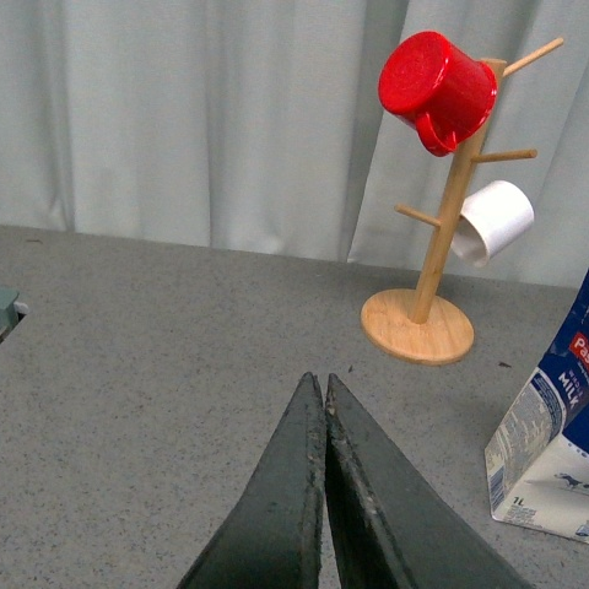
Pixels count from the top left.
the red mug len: 9.2 cm
